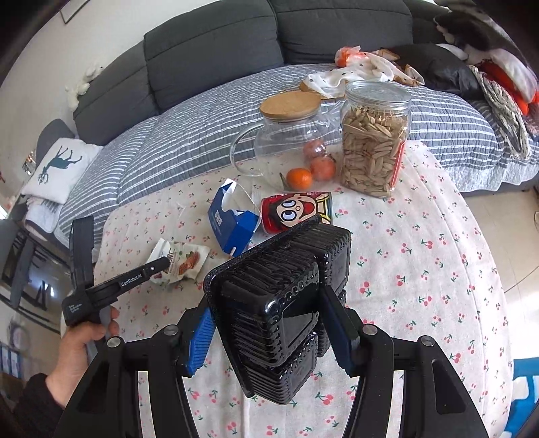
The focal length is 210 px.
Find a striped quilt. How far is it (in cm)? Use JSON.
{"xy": [182, 143], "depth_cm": 41.1}
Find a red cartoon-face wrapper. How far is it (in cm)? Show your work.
Position in the image: (283, 212)
Endpoints: (261, 215), (331, 208)
Size in pixels = √((331 - 261)² + (215 - 208)²) = 70 px
Physical size ≈ 8.2 cm
Distance from the camera = focal length · physical size / size in pixels = 210 · 8.2 / 70 = 24.6 cm
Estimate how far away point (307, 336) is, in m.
0.113
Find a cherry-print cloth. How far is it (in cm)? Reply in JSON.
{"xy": [423, 274], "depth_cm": 20.0}
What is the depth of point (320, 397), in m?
0.162
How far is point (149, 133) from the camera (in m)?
0.641
